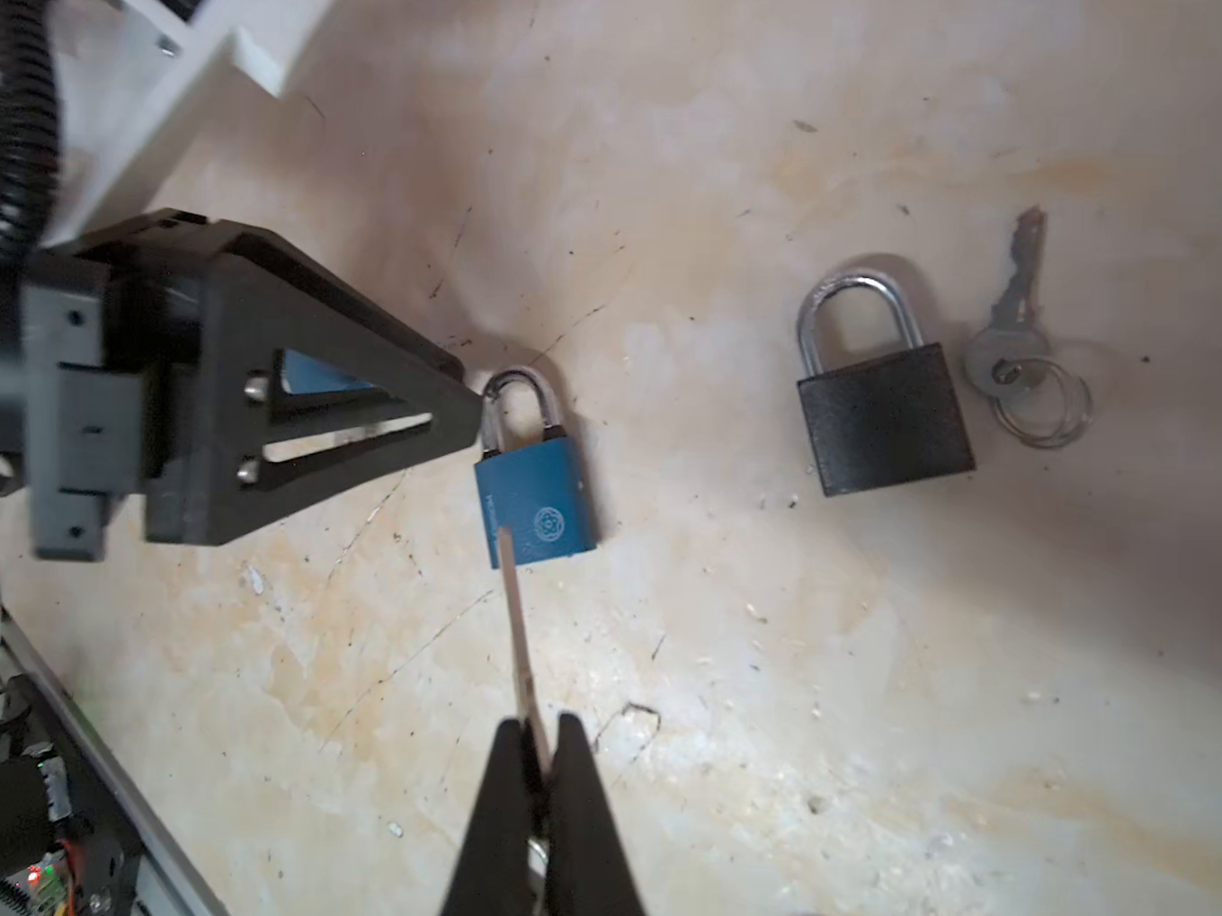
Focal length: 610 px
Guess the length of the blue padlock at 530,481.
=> 6.3 cm
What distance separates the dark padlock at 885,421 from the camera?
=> 14.1 cm
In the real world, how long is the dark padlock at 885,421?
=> 5.2 cm
